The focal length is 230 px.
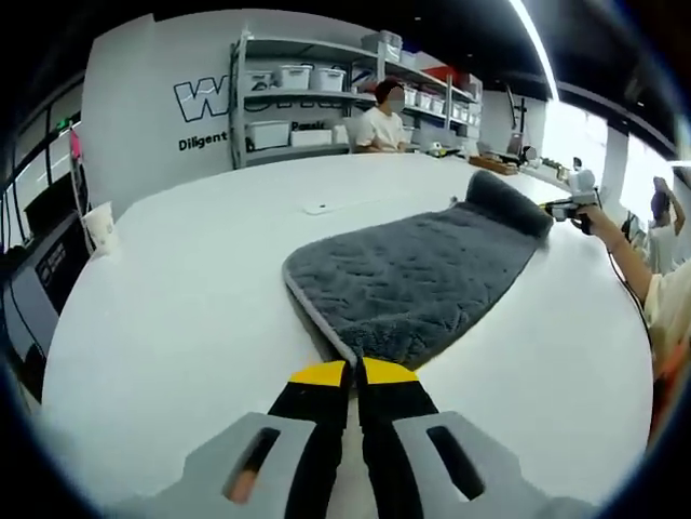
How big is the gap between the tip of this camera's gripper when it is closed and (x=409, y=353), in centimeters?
4.0

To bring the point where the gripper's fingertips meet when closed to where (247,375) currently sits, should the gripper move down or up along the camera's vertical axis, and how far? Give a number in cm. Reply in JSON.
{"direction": "down", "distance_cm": 2.6}

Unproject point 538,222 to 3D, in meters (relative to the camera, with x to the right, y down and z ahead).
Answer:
(0.334, -0.065, 0.300)

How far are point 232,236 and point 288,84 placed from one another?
6.429ft

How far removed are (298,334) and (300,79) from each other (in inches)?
85.79

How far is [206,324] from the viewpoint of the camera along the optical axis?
15.7cm

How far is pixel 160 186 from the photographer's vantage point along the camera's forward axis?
164.3 centimetres

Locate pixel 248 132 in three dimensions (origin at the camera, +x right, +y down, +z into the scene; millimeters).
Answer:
(-976, -1219, 1812)

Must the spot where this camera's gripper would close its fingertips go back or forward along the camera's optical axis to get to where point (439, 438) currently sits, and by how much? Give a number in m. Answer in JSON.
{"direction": "back", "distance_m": 0.066}

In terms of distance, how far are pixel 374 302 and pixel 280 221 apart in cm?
22.5

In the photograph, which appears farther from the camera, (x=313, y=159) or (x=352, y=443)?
(x=313, y=159)

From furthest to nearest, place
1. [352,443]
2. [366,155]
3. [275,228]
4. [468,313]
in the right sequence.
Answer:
[366,155]
[275,228]
[468,313]
[352,443]

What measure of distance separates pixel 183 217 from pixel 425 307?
1.470 ft

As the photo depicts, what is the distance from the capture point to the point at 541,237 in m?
0.308

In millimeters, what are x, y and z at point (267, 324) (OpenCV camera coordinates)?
(-64, 51, 164)

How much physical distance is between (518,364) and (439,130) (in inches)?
147.84

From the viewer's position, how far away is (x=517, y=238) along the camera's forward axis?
29.6 centimetres

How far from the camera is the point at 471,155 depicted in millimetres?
1156

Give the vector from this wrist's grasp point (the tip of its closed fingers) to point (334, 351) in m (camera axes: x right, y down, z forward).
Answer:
(-0.008, 0.010, 0.016)

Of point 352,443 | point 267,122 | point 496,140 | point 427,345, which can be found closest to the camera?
point 352,443

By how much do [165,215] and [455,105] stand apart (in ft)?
13.773

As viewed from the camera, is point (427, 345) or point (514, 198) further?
point (514, 198)

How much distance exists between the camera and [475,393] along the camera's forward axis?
0.371 ft

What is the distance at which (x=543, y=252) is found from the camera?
274 mm

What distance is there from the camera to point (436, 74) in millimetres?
3203

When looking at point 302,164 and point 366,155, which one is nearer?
point 302,164

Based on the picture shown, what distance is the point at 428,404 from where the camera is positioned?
0.232ft
